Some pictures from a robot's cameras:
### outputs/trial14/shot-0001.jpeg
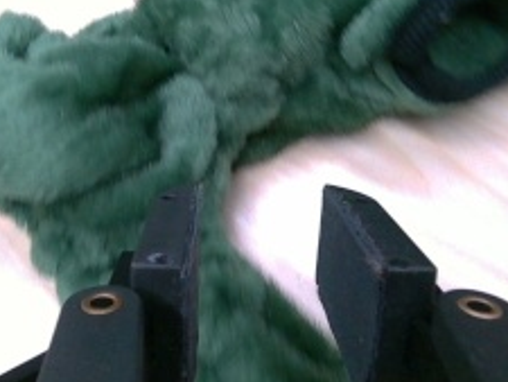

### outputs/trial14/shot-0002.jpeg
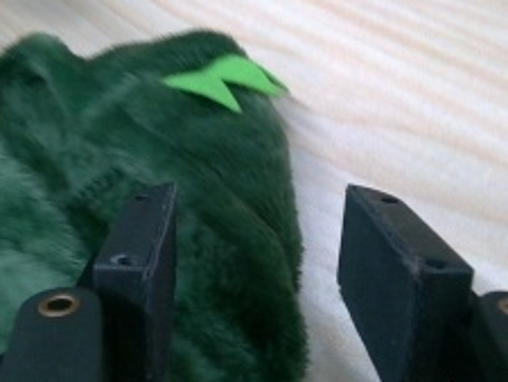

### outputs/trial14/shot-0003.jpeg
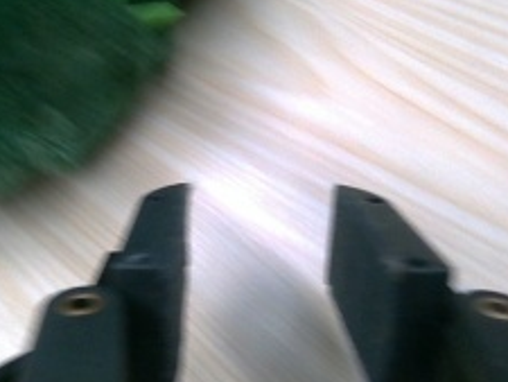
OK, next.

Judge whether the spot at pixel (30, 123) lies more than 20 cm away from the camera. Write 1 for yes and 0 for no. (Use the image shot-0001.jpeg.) 0
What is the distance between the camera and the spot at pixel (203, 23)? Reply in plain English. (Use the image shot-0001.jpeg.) Its depth is about 16 cm.
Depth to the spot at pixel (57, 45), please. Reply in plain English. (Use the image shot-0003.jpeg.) The camera is 12 cm from the spot at pixel (57, 45).
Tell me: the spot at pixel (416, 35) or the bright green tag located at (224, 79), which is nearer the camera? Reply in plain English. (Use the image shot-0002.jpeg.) I'd say the bright green tag located at (224, 79).
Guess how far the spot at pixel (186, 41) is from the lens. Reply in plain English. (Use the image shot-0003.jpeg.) Maybe 17 cm.
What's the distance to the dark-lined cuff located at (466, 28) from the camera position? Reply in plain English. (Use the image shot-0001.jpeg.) 16 cm or so.
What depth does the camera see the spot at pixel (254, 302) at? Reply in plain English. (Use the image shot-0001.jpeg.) The spot at pixel (254, 302) sits about 12 cm away.
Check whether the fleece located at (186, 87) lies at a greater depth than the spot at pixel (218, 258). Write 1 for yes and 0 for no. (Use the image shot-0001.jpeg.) 1
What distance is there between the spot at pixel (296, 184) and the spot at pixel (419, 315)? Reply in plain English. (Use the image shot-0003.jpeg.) The distance is about 7 cm.
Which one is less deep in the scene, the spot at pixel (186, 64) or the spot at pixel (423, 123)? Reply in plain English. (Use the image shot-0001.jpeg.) The spot at pixel (186, 64) is closer to the camera.
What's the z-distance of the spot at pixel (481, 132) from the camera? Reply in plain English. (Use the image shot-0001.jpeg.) 18 cm or so.
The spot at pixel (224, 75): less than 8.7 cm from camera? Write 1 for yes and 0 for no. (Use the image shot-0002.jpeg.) 0
